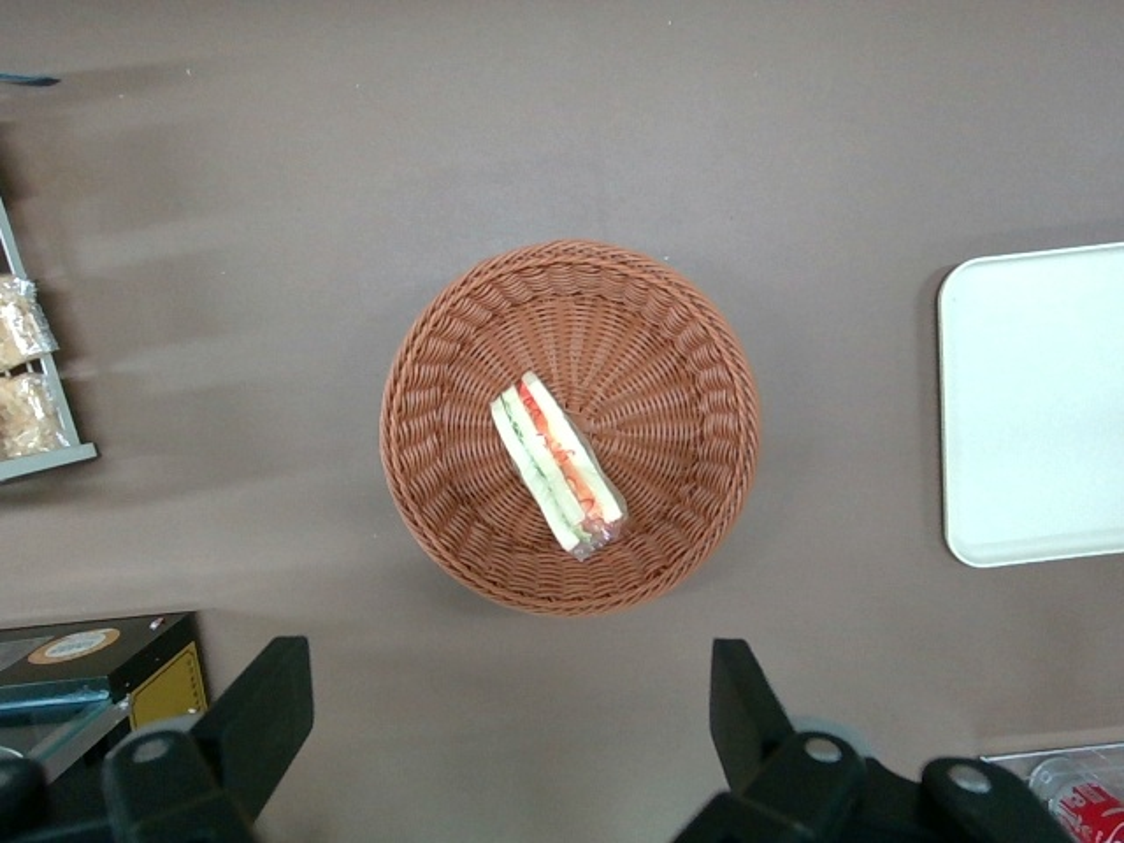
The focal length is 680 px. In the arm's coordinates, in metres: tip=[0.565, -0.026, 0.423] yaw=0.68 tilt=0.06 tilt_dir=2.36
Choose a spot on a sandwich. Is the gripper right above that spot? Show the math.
Sandwich: pixel (559, 462)
Going straight down, the gripper lands at: (550, 451)
Error right in the image: about 0.007 m
Error up in the image: about -0.008 m
Image right, in the arm's axes = (cos(yaw), sin(yaw)) = (cos(0.68), sin(0.68)) = (0.778, 0.629)
Image up, in the arm's axes = (-sin(yaw), cos(yaw)) = (-0.629, 0.778)
Move = error right * image right + error up * image up = 0.007 * (0.778, 0.629) + (-0.008) * (-0.629, 0.778) = (0.010, -0.002) m
New position = tip + move = (0.565, -0.026) + (0.010, -0.002) = (0.575, -0.028) m
Distance to move = sqrt(0.010^2 + (-0.002)^2) = 0.010 m
Lined up (within 0.02 m)? 0.010 < 0.02, so yes
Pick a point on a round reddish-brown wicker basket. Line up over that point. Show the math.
Round reddish-brown wicker basket: pixel (441, 475)
Going straight down, the gripper lands at: (550, 451)
Error right in the image: about -0.093 m
Error up in the image: about -0.028 m
Image right, in the arm's axes = (cos(yaw), sin(yaw)) = (cos(0.68), sin(0.68)) = (0.778, 0.629)
Image up, in the arm's axes = (-sin(yaw), cos(yaw)) = (-0.629, 0.778)
Move = error right * image right + error up * image up = -0.093 * (0.778, 0.629) + (-0.028) * (-0.629, 0.778) = (-0.055, -0.080) m
New position = tip + move = (0.565, -0.026) + (-0.055, -0.080) = (0.510, -0.106) m
Distance to move = sqrt((-0.055)^2 + (-0.080)^2) = 0.097 m
Lined up to begin with (within 0.02 m)? 0.097 >= 0.02, so no
